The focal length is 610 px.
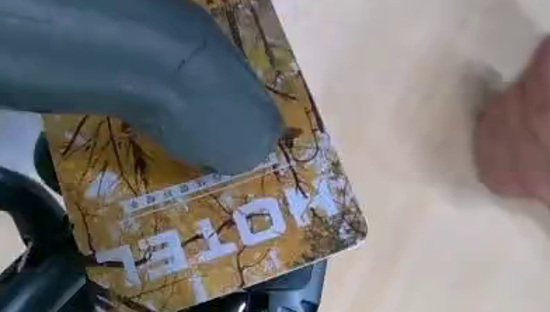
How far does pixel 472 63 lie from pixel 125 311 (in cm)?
27.7

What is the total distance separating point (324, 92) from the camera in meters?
0.287

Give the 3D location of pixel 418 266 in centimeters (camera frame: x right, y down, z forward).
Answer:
(8.3, 6.4, 34.7)

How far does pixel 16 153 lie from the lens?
0.209 m

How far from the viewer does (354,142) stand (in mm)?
303

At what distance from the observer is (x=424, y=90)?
0.326 metres

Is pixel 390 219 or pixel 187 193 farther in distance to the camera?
pixel 390 219

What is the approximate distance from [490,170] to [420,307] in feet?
0.289

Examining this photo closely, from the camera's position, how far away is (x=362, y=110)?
0.994ft

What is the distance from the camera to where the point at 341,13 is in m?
0.285

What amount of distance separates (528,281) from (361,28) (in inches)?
9.04

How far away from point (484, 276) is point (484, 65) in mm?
132

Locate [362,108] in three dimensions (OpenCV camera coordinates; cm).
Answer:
(4.3, -2.2, 30.3)

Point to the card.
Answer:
(209, 222)

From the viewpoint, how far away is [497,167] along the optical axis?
13.21 inches

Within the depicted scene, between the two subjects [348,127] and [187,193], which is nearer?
[187,193]

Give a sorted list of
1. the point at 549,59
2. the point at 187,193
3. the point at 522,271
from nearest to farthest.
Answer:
the point at 187,193
the point at 549,59
the point at 522,271

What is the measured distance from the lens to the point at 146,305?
119mm
